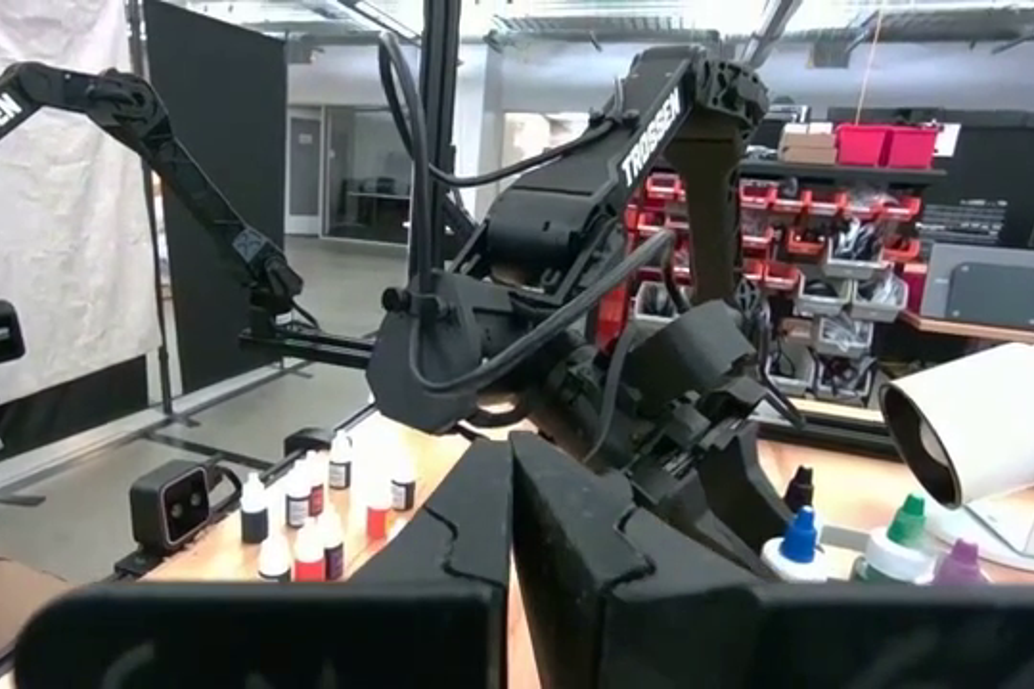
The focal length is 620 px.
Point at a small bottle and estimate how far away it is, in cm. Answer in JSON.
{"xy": [255, 510], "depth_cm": 43.0}
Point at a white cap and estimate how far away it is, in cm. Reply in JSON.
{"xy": [276, 554], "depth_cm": 36.9}
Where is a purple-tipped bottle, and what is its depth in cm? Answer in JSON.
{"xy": [956, 561], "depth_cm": 26.3}
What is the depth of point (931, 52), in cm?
363.8
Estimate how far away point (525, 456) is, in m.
0.093
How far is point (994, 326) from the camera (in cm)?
183.2
